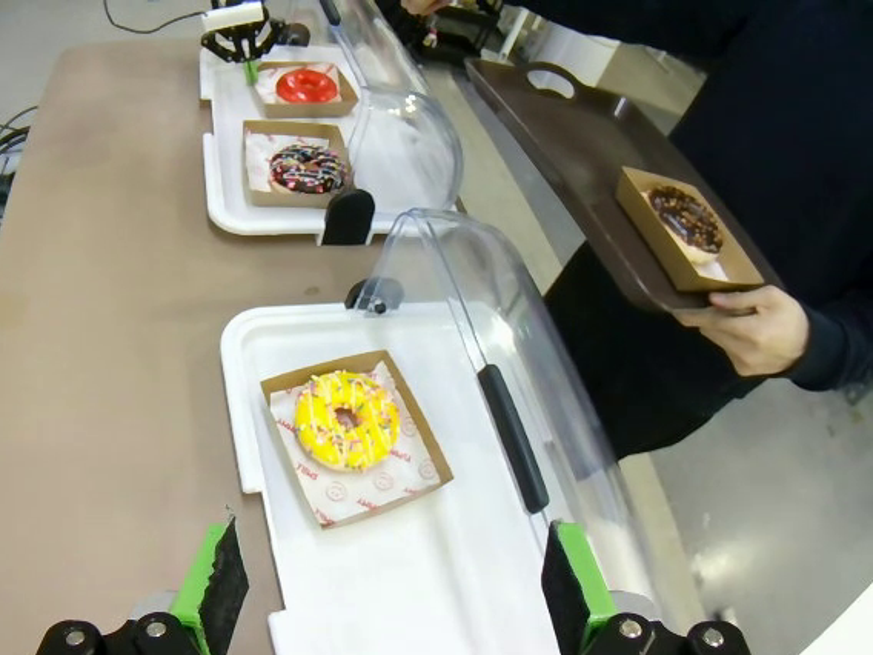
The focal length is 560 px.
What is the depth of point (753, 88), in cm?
44.0
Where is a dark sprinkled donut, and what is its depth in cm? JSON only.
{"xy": [690, 219], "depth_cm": 42.8}
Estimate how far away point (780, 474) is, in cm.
201.6
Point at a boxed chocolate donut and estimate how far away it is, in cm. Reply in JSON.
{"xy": [700, 254], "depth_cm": 40.6}
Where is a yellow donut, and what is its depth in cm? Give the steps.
Location: (335, 398)
Edges: (295, 420), (398, 420)
Span in pixels = 398 - 295 = 103 px
True span: about 9.2 cm
Depth = focal length * true span / span in pixels = 560 * 9.2 / 103 = 50.0 cm
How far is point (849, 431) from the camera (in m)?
2.381
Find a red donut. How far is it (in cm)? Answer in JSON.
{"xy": [305, 85], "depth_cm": 72.1}
